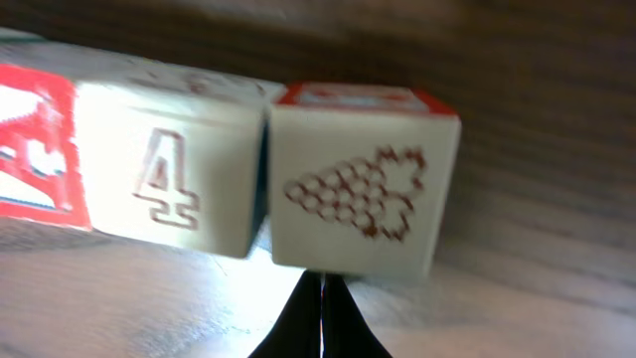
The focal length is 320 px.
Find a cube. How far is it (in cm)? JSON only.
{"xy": [365, 138], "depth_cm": 5.0}
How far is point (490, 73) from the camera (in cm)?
7.2
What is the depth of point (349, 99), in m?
0.058
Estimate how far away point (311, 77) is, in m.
0.075
